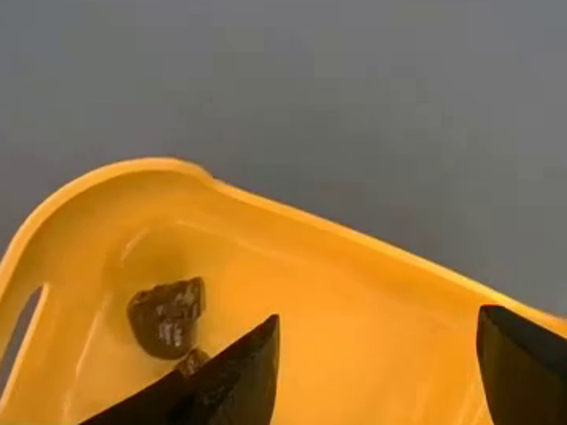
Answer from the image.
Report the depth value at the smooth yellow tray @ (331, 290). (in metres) approximately 0.165m
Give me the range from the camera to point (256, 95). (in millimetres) approximately 161mm
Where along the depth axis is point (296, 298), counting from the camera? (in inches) approximately 6.4in
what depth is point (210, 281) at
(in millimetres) approximately 157mm
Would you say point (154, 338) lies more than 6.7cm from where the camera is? yes
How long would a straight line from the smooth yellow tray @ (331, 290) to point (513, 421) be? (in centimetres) approximately 8.5cm
